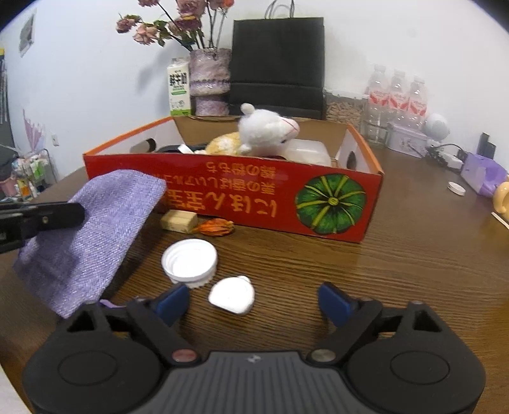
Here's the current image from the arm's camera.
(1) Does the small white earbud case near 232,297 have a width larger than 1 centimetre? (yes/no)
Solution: yes
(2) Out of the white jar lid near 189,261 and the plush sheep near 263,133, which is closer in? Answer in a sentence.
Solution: In the depth comparison of the white jar lid near 189,261 and the plush sheep near 263,133, the closer one is the white jar lid.
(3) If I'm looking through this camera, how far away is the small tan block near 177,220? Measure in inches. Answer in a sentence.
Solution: The small tan block near 177,220 has a depth from the camera of 8.6 inches.
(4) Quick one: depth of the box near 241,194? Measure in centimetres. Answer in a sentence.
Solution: From where the picture was taken, the box near 241,194 is about 20.7 centimetres away.
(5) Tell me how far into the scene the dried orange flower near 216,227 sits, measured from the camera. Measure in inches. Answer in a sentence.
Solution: Measured from the camera, the dried orange flower near 216,227 is 8.4 inches away.
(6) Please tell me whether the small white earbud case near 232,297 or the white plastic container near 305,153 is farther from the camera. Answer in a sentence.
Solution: As for the small white earbud case near 232,297 and the white plastic container near 305,153, the farther away is the white plastic container.
